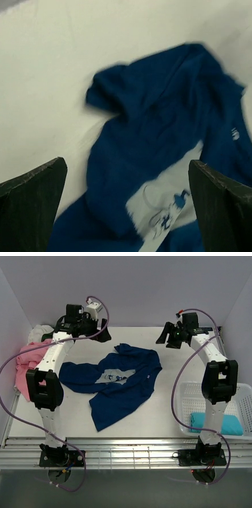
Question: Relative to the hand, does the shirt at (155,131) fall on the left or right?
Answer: right

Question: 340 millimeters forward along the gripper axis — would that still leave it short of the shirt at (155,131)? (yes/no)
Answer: no

